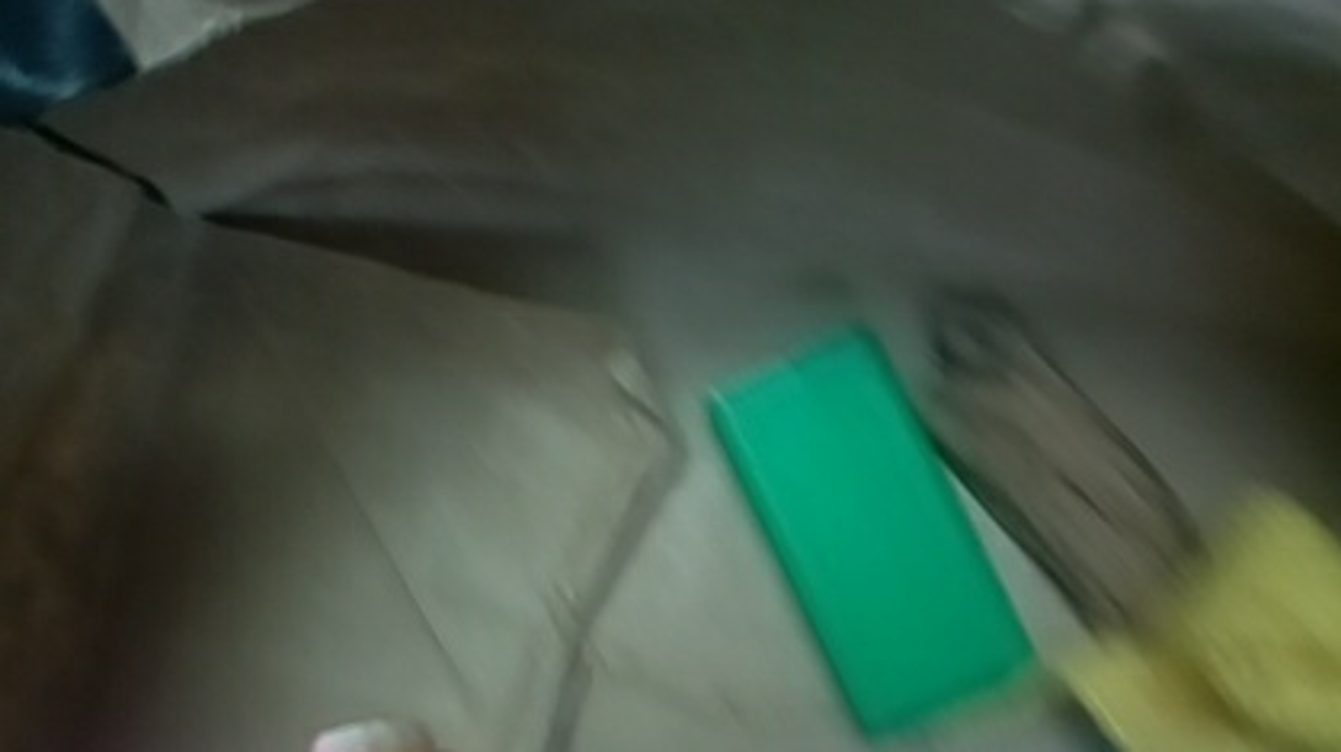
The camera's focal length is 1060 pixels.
(1) For a 0.05 metres opening, is the green block seen at x=875, y=542 narrow enough?
Solution: yes
(2) Quick question, how long is the green block seen at x=875, y=542? Answer in m.
Solution: 0.061 metres
(3) How far is the green block seen at x=875, y=542 from me, looking through this camera? Answer in m.
Solution: 0.169 metres
